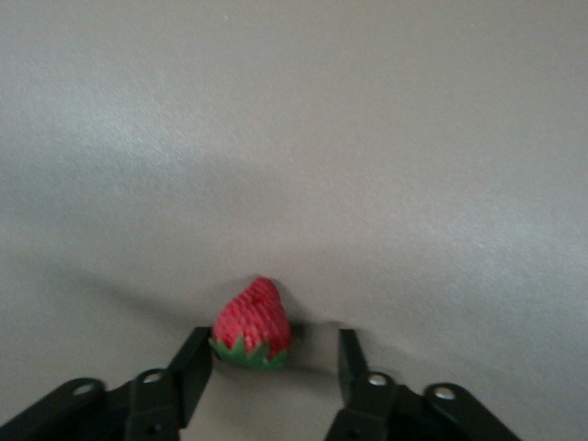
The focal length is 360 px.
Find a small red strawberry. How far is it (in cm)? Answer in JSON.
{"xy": [253, 322], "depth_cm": 13.2}
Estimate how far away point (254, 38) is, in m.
0.15
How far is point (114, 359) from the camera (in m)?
0.16
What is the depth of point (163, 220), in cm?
15.7
